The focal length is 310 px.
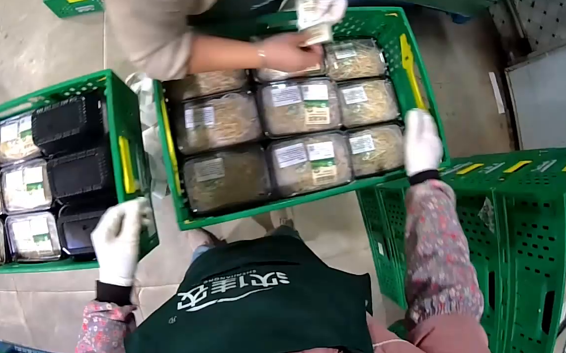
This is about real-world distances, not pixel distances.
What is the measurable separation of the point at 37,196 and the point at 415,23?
202.1 centimetres

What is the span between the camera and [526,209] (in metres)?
0.523

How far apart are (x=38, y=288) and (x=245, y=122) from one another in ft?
4.934

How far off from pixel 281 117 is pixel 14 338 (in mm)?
2072

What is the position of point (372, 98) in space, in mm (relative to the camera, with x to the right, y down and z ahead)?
(241, -206, 767)

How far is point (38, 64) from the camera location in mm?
1225

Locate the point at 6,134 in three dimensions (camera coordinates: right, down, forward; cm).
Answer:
(-70.7, -11.1, 53.6)

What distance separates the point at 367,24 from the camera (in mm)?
700

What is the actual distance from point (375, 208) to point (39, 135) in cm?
130.2

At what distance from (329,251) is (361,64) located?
0.997m

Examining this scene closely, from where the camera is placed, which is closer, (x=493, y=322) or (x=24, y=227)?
(x=24, y=227)

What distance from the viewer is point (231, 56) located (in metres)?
0.446

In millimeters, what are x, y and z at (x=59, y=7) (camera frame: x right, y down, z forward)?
(-1212, -956, 1145)

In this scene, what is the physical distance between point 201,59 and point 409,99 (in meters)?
0.549

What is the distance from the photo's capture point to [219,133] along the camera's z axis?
2.056ft

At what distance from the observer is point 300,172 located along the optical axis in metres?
0.655

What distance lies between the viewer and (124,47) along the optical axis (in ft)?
1.324

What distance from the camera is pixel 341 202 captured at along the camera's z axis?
146.0cm

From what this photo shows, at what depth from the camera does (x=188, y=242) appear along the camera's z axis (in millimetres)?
1332
